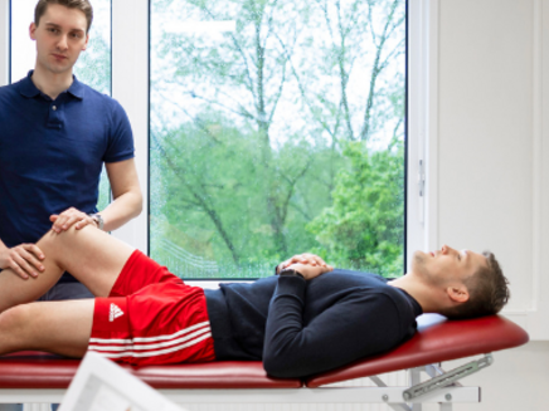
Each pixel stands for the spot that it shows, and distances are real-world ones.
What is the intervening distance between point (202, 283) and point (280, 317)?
1122mm

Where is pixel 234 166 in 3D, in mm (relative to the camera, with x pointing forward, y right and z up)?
(2626, -160, 158)

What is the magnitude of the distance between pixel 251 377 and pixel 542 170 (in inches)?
59.2

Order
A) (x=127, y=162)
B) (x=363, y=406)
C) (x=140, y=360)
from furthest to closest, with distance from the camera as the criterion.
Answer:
(x=363, y=406), (x=127, y=162), (x=140, y=360)

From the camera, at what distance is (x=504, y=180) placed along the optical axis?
2.46 metres

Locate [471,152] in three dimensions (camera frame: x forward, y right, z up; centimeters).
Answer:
(245, 74, 20)

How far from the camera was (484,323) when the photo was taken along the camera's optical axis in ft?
5.27

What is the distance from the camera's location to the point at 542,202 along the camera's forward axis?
2441 mm

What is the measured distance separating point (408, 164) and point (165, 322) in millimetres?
1333

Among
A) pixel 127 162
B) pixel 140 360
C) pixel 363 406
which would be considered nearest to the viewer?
pixel 140 360

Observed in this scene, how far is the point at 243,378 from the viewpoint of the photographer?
4.89 ft

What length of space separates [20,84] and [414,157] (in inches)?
58.2

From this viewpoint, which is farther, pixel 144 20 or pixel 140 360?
pixel 144 20

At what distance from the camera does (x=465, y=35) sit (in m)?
2.44

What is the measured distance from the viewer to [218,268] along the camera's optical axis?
2.65m

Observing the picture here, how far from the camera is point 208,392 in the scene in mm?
1488

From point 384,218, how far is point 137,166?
1.01m

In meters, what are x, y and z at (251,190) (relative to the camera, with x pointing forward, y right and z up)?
(2.64, -0.09, 0.06)

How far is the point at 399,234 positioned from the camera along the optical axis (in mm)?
2649

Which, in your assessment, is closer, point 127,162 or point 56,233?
point 56,233

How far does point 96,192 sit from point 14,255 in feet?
1.20

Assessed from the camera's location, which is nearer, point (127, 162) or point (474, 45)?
point (127, 162)

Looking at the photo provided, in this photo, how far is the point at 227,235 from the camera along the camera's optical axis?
2.65m
